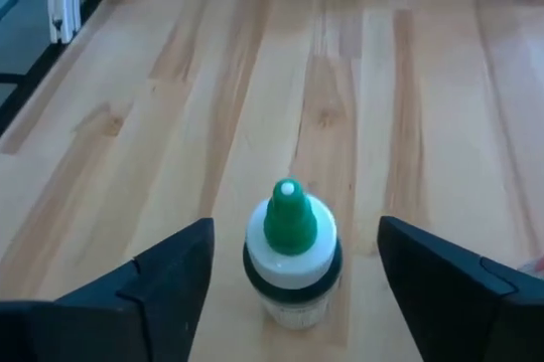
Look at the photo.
* **estimated width of the green cap seen at <289, 221>:** 13 millimetres
